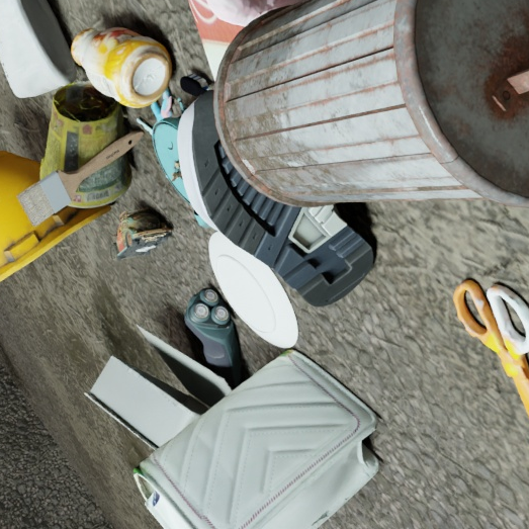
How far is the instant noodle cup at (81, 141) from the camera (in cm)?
97.0
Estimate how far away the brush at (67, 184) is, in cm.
92.4
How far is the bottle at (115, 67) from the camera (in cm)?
82.6
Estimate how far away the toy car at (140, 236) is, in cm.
104.5
